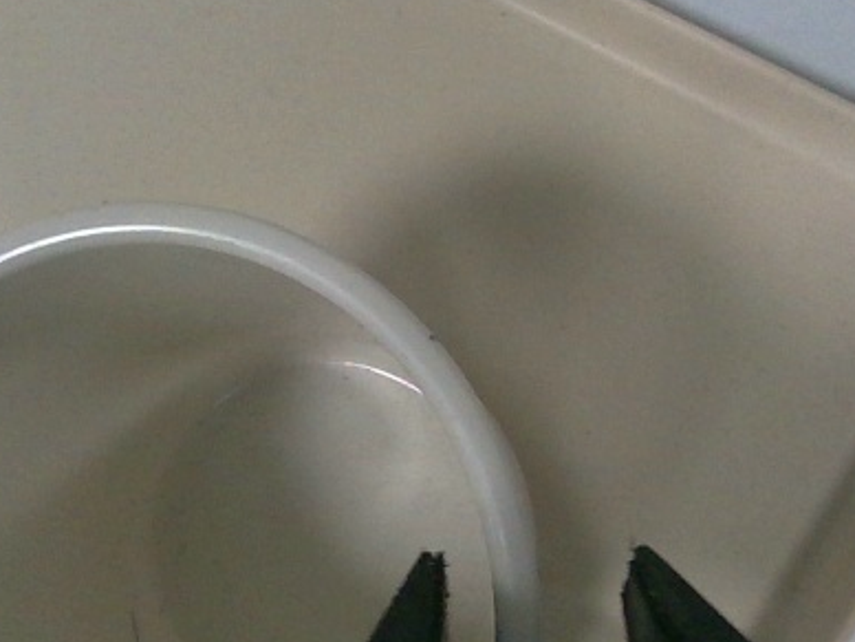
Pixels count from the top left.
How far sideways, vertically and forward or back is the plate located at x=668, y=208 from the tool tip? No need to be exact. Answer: right: 4 centimetres, up: 1 centimetre and forward: 10 centimetres
